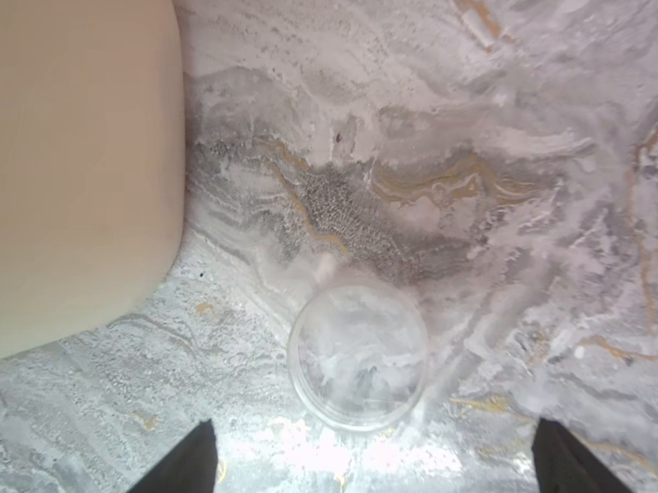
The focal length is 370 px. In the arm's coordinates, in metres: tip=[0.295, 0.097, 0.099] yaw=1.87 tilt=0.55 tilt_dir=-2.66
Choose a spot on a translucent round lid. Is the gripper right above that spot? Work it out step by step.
Translucent round lid: at (360, 357)
Spot straight below the gripper: (393, 360)
Error right in the picture: about -0.016 m
Error up in the picture: about 0.001 m
Picture right, in the arm's axes = (cos(yaw), sin(yaw)) = (cos(1.87), sin(1.87)) = (-0.295, 0.956)
Picture up, in the arm's axes = (-sin(yaw), cos(yaw)) = (-0.956, -0.295)
Move = error right * picture right + error up * picture up = -0.016 * (-0.295, 0.956) + 0.001 * (-0.956, -0.295) = (0.004, -0.016) m
New position = tip + move = (0.295, 0.097) + (0.004, -0.016) = (0.299, 0.081) m
Length of the move = sqrt(0.004^2 + (-0.016)^2) = 0.016 m
Lined up (within 0.02 m)? 0.016 < 0.02, so yes
